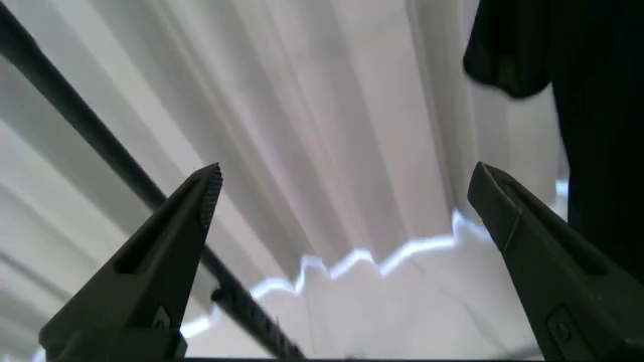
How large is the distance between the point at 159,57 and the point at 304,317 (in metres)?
0.89

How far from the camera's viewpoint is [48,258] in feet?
3.31

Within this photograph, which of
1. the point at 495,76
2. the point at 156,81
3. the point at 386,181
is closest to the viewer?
the point at 495,76

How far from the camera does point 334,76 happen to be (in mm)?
822

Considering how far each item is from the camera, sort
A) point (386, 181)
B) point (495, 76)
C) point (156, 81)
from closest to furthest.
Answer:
point (495, 76) → point (156, 81) → point (386, 181)

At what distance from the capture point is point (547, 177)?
1.13 meters

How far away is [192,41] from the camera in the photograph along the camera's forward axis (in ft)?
2.38

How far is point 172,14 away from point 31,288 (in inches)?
40.55

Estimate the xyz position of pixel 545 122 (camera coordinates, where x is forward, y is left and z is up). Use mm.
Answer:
(991, -701, 195)

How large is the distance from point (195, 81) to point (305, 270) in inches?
30.78

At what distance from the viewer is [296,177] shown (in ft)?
3.30

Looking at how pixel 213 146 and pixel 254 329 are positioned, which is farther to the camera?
pixel 213 146

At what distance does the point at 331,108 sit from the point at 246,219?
446mm

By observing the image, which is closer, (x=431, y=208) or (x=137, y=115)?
(x=137, y=115)

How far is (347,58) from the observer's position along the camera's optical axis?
79.7 centimetres

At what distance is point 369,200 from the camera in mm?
1096

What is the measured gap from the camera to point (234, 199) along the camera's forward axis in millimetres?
992

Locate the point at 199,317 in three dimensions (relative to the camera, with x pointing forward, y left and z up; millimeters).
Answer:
(1237, 448, -500)

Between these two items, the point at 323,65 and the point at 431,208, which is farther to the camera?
the point at 431,208

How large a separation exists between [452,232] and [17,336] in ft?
5.48

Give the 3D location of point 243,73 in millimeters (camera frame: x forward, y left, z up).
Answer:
(784, 180, 269)

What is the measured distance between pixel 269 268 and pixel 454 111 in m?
0.82

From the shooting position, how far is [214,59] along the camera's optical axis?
2.479ft
